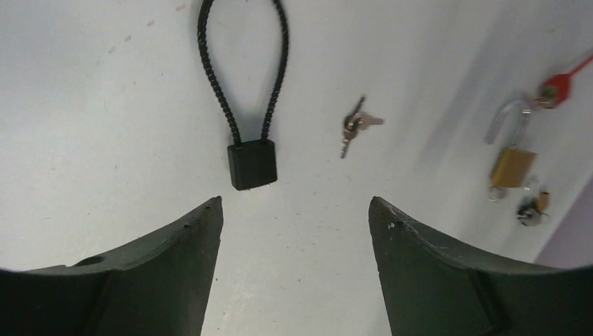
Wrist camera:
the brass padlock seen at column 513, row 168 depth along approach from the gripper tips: 16.9 cm.
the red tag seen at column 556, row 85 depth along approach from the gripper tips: 22.9 cm.
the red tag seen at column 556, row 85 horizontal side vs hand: Right.
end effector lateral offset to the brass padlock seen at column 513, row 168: 28.1 cm to the right.
